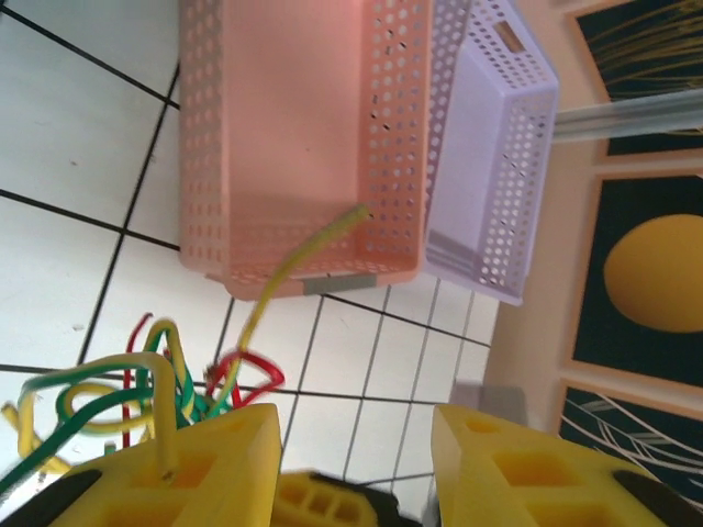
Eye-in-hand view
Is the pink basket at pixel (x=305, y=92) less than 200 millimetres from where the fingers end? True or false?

false

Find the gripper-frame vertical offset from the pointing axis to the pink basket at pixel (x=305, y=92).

up by 38 millimetres

